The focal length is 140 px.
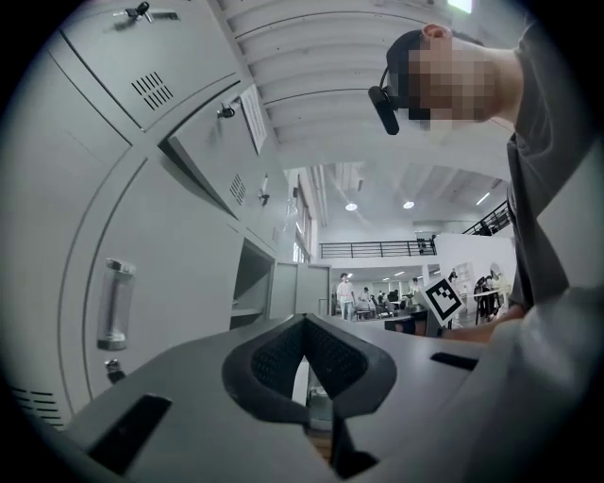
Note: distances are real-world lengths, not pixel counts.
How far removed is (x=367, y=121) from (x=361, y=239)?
5.526m

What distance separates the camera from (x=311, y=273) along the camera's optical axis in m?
0.622

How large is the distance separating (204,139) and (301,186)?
15.511ft

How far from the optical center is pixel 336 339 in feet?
0.237

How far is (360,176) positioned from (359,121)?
11.515 ft

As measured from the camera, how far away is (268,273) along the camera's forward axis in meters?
0.617

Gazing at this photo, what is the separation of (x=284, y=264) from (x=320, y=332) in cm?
53.8

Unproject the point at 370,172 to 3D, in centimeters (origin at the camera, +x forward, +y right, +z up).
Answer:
(405.6, 223.7, 229.1)

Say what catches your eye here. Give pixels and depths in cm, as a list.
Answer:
- mezzanine railing (377, 250): 597.0 cm

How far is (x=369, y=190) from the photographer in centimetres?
469.3

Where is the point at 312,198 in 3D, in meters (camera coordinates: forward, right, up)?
(5.249, 0.457, 1.693)

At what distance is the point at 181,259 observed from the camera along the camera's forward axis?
0.657ft

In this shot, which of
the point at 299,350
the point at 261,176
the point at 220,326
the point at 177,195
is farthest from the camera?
the point at 261,176

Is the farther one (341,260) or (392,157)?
(341,260)

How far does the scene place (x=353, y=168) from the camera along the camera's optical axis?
407.0 cm

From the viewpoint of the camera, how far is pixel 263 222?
51.0 cm

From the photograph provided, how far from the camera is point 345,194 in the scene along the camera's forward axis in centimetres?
511.0

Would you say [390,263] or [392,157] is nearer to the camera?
[392,157]
